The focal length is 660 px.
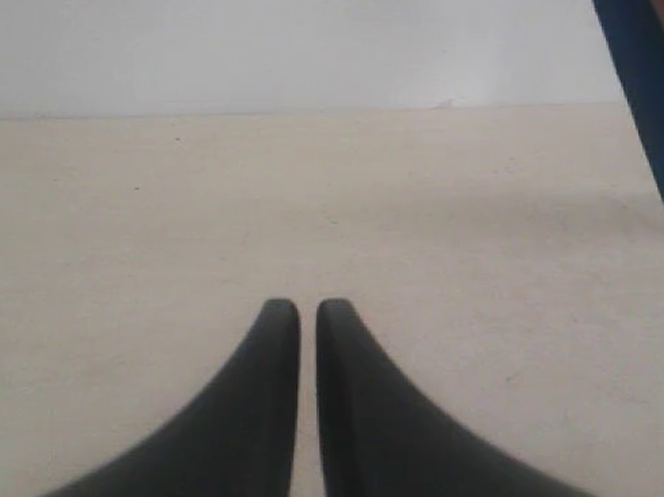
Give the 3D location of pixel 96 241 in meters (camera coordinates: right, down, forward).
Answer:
(-0.166, -0.005, 0.468)

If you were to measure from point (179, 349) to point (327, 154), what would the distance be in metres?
0.29

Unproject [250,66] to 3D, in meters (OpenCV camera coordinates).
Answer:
(-0.079, -0.178, 0.638)

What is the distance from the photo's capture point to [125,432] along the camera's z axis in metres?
0.34

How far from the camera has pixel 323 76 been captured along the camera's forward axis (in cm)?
66.6

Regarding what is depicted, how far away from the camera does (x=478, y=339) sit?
430 millimetres

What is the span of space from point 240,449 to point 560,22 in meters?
0.73

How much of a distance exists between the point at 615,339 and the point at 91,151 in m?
0.44

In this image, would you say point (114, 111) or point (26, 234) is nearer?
point (26, 234)

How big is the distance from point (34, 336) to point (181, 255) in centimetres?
11.3

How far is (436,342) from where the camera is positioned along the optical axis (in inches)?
16.66

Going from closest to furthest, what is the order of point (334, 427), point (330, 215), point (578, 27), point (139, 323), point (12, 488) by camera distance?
point (334, 427)
point (12, 488)
point (139, 323)
point (330, 215)
point (578, 27)

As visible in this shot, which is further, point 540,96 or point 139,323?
point 540,96

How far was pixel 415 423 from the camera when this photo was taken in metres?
0.08

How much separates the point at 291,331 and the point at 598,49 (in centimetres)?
73.5

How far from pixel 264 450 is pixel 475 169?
0.58 meters

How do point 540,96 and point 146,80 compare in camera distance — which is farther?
point 540,96

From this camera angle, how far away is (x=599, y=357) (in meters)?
0.43

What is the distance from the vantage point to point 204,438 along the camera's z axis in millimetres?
71

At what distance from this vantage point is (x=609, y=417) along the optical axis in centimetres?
38.9

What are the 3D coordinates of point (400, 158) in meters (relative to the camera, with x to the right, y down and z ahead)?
(0.066, -0.086, 0.632)

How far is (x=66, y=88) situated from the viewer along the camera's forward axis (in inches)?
23.74

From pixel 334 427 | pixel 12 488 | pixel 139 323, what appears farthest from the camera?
pixel 139 323
